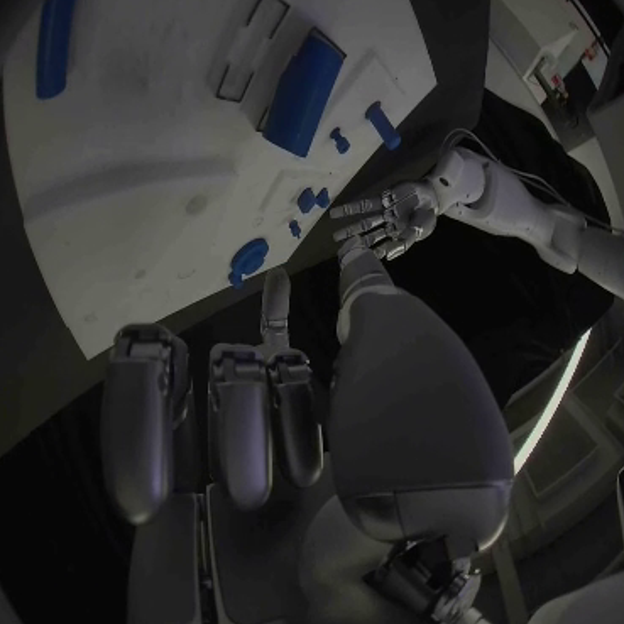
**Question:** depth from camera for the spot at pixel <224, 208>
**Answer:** 19 cm

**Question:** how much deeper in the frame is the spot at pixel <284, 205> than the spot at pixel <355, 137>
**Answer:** 4 cm

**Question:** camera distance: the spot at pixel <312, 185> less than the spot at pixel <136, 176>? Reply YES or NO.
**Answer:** NO

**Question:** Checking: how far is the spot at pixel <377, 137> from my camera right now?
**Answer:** 28 cm

